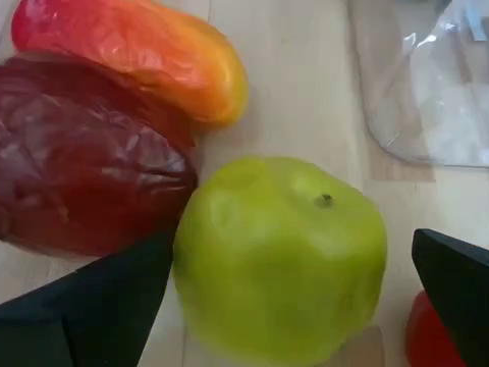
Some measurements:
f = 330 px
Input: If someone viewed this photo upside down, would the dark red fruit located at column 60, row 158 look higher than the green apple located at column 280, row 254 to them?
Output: no
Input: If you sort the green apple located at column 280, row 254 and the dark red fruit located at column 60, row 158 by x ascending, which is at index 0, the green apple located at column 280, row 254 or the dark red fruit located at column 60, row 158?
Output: the dark red fruit
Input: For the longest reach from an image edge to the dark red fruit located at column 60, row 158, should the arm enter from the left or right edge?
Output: right
